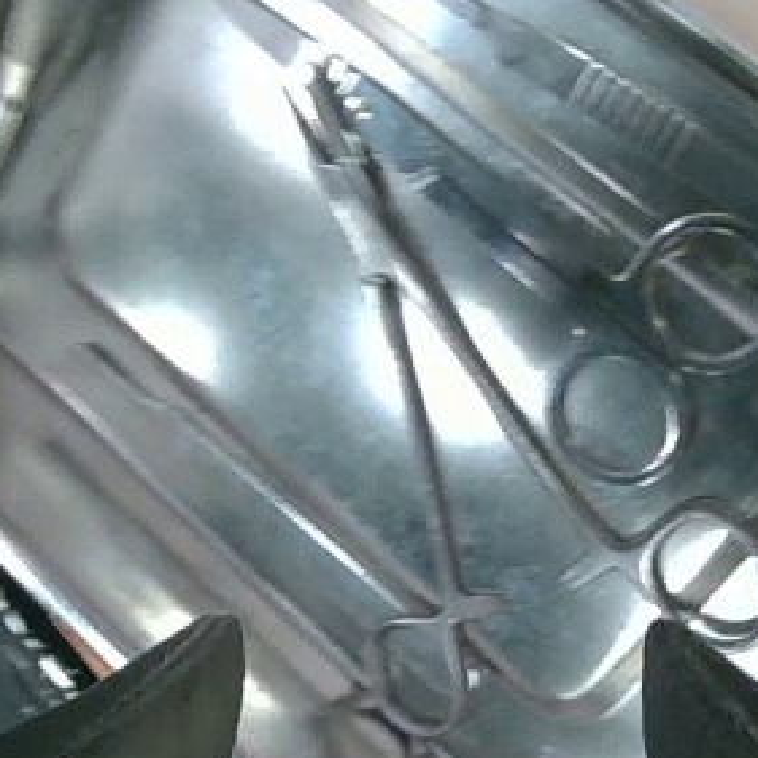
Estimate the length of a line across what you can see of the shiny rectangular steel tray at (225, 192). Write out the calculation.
Real span ≈ 16.1 cm
Opposite edges: (65, 621), (668, 11)
Apparent span = sqrt((668 - 65)^2 + (621 - 11)^2) = 858 px
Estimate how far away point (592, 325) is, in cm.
19.6
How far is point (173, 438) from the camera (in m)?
0.247
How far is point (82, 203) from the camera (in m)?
0.242
